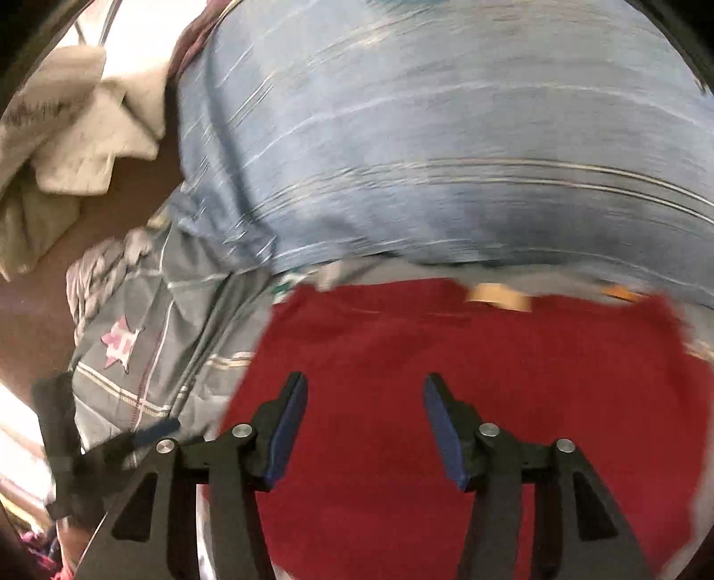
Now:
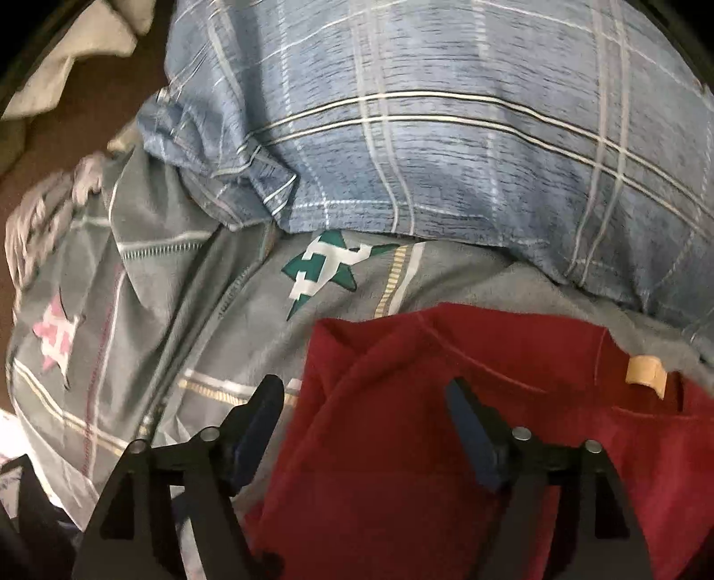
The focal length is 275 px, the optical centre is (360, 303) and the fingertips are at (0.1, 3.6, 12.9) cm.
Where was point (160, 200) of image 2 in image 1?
[193, 258]
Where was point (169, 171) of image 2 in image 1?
[196, 241]
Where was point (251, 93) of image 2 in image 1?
[240, 188]
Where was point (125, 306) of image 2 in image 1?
[173, 320]
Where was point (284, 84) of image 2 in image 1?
[258, 180]
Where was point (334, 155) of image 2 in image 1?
[290, 220]
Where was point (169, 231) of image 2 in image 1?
[201, 275]
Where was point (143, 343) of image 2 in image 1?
[185, 340]
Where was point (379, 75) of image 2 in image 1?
[303, 170]
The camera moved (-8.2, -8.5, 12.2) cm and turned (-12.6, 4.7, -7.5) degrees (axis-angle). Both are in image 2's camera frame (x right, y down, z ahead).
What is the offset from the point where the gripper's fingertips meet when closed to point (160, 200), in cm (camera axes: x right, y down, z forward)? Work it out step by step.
Match in image 1: (193, 258)
Lens distortion: too large to triangulate
Estimated depth ≈ 20.0 cm
Right of the camera ≈ -19.3 cm
Down from the camera ≈ -9.9 cm
From the fingertips = (right, down, depth) - fingertips = (-19.3, -9.9, 20.0) - (0.1, 3.6, 12.9) = (-19.4, -13.5, 7.1) cm
Between the fingers? no
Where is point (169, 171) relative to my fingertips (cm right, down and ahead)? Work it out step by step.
Match in image 1: (196, 241)
Lens distortion: too large to triangulate
Estimated depth ≈ 20.5 cm
Right of the camera ≈ -19.4 cm
Down from the camera ≈ -13.3 cm
From the fingertips = (right, down, depth) - fingertips = (-19.4, -13.3, 20.5) - (0.1, 3.6, 12.9) = (-19.5, -16.9, 7.6) cm
Between the fingers? no
